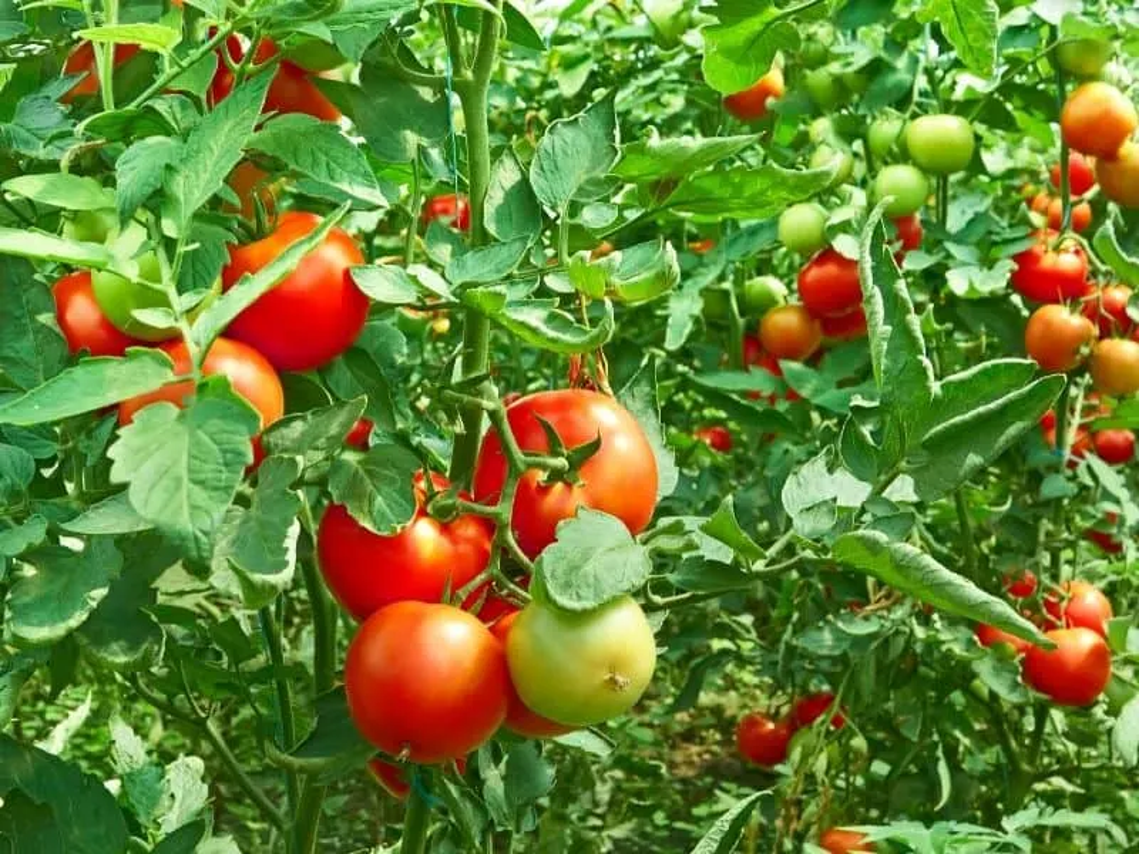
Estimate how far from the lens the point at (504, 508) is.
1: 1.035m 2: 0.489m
1

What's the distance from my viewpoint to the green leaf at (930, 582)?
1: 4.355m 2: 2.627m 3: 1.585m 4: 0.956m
4

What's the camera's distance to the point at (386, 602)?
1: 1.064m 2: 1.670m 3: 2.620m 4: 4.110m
1

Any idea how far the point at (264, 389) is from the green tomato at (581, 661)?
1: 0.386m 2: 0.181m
2

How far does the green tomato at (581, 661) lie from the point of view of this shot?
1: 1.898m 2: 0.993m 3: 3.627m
2

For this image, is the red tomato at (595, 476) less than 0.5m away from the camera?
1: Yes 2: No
2

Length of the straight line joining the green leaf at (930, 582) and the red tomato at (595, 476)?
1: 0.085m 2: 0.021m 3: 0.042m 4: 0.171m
4

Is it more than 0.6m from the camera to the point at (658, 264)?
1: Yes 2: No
1

